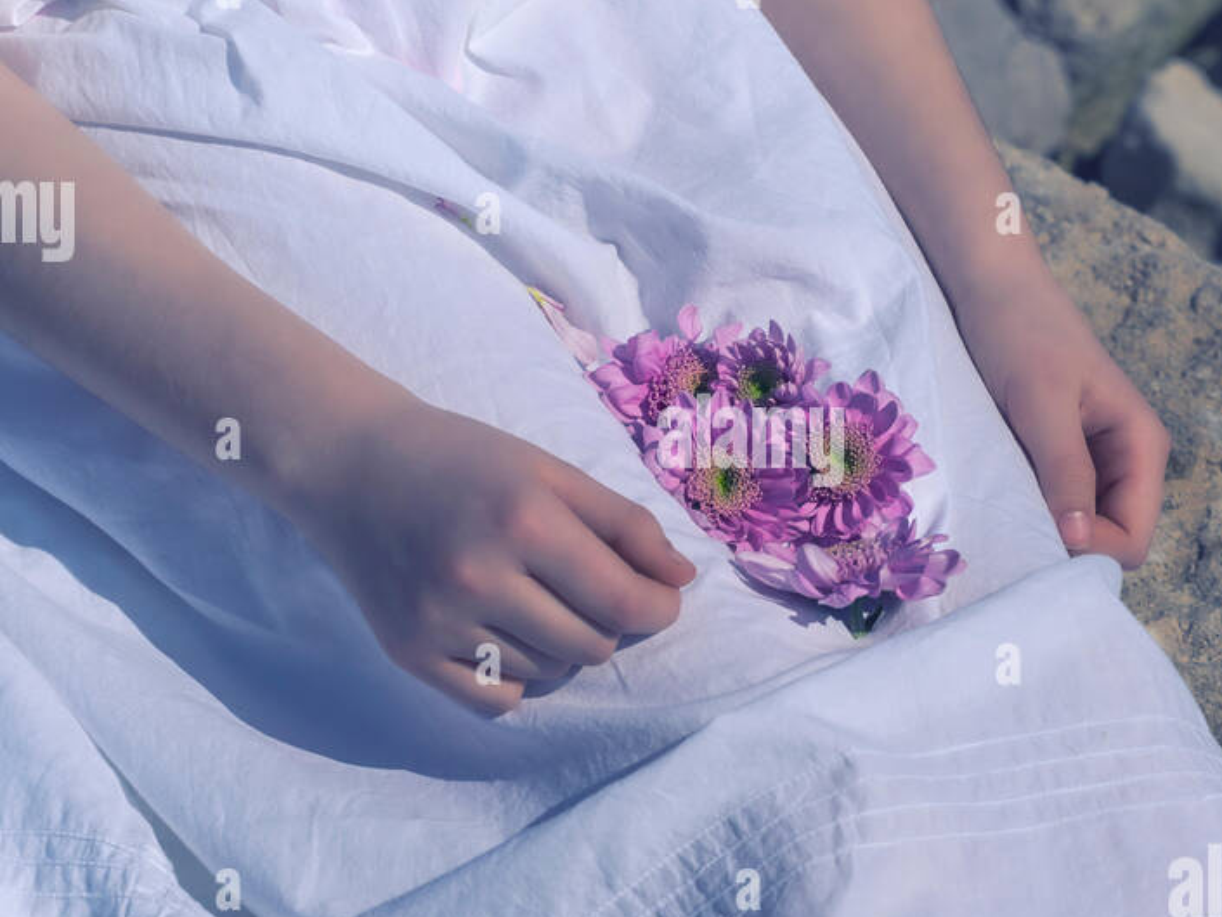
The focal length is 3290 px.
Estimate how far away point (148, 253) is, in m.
0.81
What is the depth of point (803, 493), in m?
0.85
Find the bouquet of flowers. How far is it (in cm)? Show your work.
Pixel: (777, 458)
Edge pixels: (536, 288), (940, 588)
Size in the image = √((940 - 536)² + (588 - 288)²) = 503 px
Physical size ≈ 13.1 cm
Depth = focal length · physical size / size in the image = 3290 · 13.1 / 503 = 85.7 cm
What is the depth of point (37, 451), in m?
0.87
